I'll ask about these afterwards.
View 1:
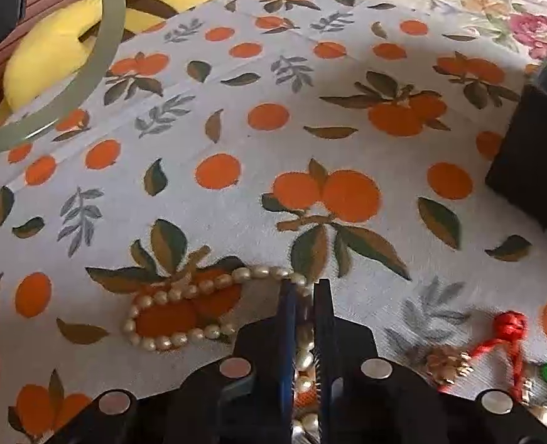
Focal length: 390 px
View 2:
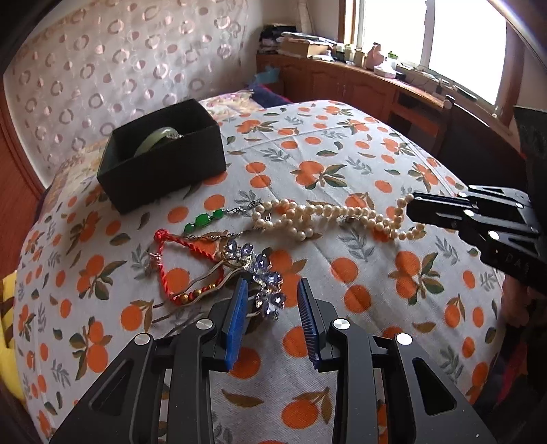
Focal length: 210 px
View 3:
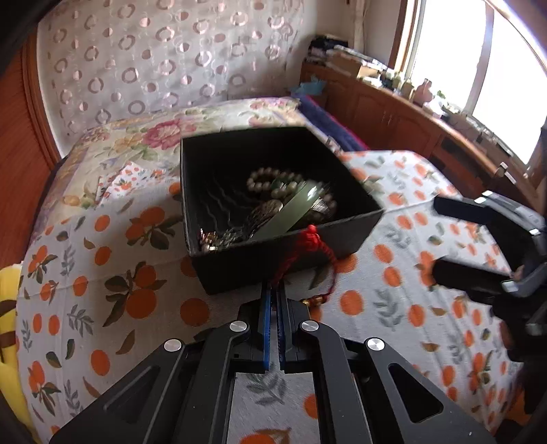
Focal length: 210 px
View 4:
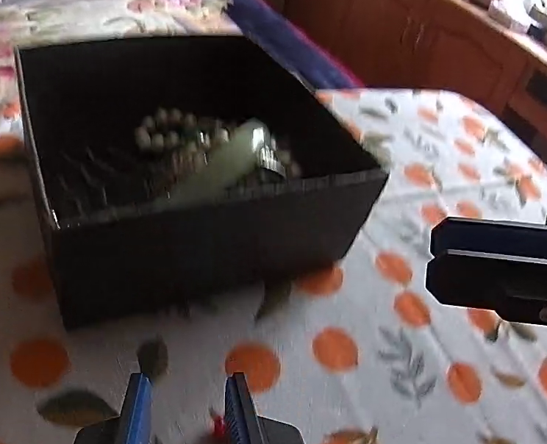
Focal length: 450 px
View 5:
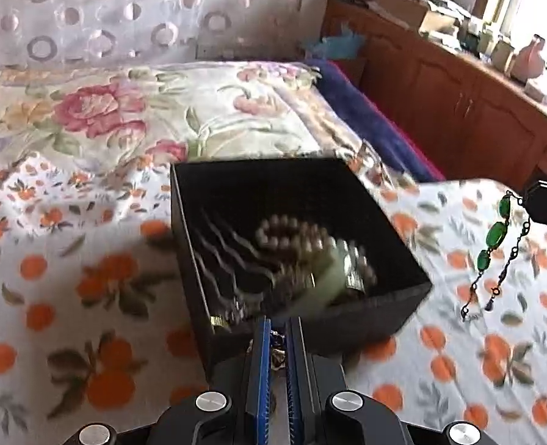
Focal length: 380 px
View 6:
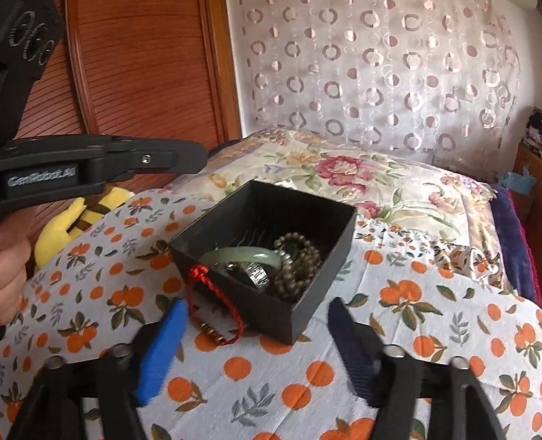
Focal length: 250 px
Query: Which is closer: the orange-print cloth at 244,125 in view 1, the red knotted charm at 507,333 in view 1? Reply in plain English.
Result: Looks like the red knotted charm.
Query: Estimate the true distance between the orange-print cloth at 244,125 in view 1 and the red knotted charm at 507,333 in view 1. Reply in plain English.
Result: Approximately 14.8 cm.
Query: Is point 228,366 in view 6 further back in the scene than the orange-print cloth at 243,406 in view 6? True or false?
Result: true
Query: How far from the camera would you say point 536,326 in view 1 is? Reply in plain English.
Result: Looks like 11.4 cm.
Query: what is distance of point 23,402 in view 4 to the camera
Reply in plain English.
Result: It's about 12.6 cm away.
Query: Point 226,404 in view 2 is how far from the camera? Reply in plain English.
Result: It's 9.3 cm away.
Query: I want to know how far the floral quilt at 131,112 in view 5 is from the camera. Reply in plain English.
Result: I'd estimate 92.0 cm.
